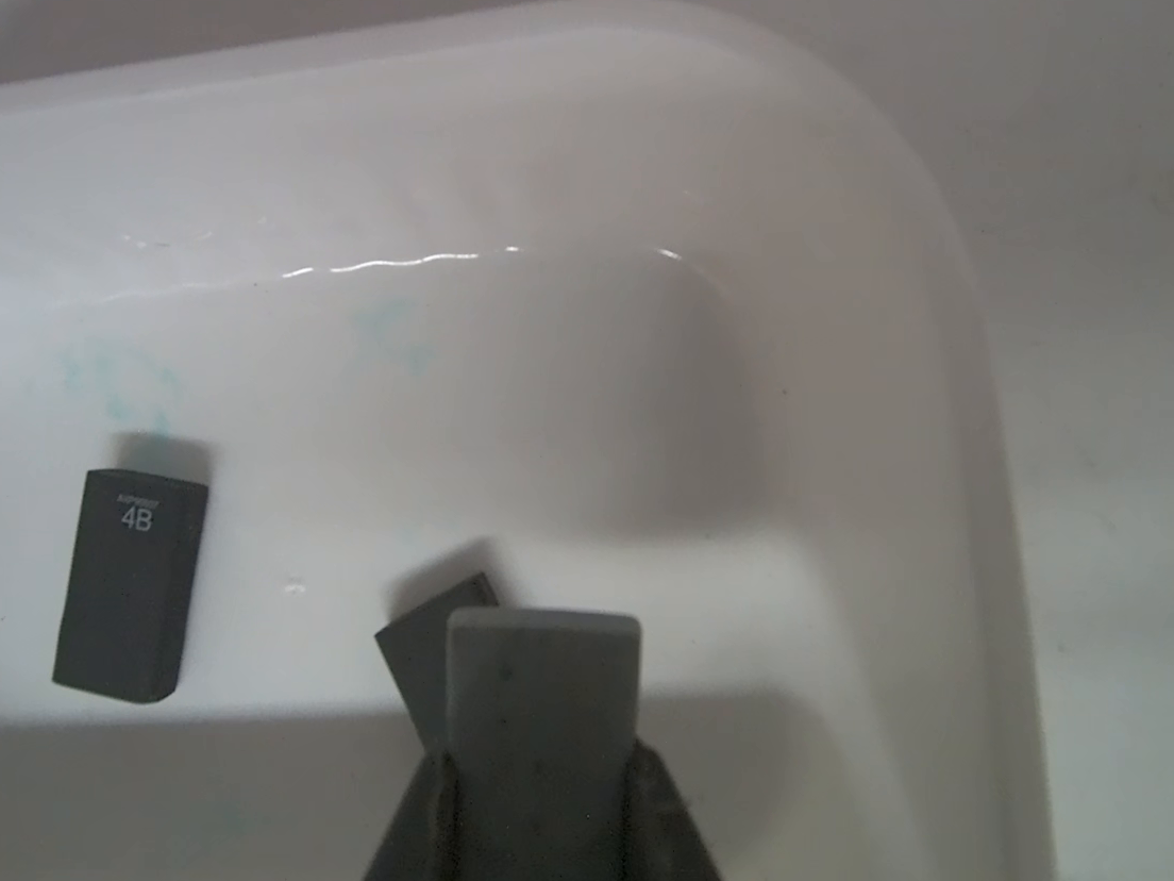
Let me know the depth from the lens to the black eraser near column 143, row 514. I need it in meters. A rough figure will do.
0.16 m.
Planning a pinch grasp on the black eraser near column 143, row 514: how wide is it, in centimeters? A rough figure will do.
3 cm.
